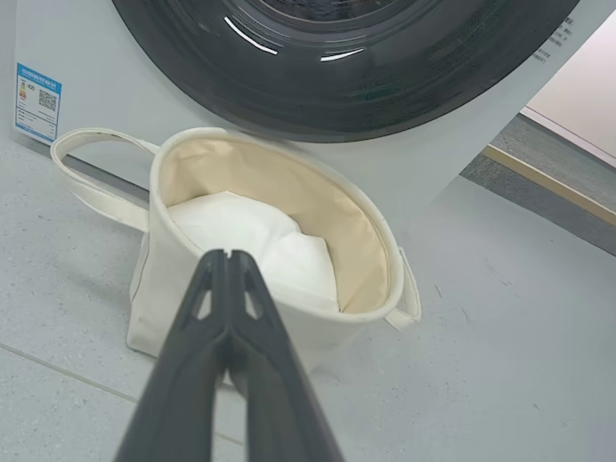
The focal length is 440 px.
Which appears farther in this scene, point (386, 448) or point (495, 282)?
point (495, 282)

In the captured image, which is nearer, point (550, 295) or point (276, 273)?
point (276, 273)

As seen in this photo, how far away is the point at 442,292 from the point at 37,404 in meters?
0.718

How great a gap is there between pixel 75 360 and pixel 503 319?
798 mm

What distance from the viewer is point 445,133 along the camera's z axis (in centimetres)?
55.2

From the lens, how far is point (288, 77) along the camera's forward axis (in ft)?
1.582

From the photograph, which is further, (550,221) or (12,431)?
(550,221)

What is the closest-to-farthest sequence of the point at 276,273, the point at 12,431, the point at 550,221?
the point at 12,431, the point at 276,273, the point at 550,221

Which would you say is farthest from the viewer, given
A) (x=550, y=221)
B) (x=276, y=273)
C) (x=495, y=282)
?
(x=550, y=221)

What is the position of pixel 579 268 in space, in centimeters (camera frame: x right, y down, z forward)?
(71.8, 9.9, 125.6)

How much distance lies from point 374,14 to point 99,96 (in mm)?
365

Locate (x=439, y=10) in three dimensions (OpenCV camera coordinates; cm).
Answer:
(13.4, -22.6, 45.3)

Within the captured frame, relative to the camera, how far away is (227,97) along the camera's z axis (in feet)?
1.606

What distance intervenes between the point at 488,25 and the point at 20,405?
0.601 meters

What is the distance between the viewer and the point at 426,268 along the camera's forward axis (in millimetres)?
915

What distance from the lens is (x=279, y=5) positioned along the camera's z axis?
0.540 meters

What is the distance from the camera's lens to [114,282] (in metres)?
0.542

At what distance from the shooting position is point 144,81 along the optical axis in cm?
52.5

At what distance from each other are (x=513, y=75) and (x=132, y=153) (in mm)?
491

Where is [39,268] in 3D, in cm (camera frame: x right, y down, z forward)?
(-33.8, 4.9, 50.4)

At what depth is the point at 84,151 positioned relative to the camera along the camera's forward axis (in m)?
0.606

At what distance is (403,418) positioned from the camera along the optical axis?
639 mm

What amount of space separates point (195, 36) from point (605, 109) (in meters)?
1.506
